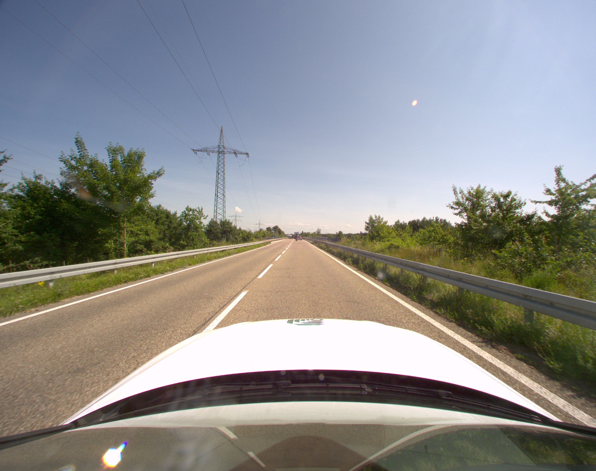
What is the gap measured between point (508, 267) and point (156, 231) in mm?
26113

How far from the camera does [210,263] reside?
42.5 feet

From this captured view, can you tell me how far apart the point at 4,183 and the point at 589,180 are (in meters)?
26.7

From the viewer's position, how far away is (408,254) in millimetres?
13734

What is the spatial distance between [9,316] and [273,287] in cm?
549

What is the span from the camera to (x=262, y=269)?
10.6m

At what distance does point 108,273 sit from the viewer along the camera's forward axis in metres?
7.50

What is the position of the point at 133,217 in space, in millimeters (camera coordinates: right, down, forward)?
(-11077, -1065, 14664)

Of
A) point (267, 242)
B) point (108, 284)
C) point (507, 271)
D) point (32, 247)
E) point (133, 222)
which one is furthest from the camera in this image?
point (267, 242)

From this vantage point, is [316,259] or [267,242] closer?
[316,259]

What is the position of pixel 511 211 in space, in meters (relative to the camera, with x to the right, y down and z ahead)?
(9.89, -1.08, 10.51)

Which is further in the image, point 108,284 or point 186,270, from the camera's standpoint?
point 186,270

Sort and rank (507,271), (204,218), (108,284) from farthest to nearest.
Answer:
(204,218), (507,271), (108,284)

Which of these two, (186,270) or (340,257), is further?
(340,257)

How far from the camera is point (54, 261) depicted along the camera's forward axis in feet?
43.1

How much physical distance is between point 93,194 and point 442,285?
19.2 metres

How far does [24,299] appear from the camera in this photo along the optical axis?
4886 millimetres

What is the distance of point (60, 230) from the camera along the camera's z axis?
1423 centimetres

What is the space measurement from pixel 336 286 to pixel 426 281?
2.42 metres

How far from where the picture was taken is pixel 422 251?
1297 centimetres

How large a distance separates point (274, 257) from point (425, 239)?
12449 millimetres

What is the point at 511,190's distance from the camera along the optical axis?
10.6 meters

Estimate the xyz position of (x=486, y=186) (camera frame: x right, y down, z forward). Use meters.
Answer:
(10.67, -2.71, 12.94)
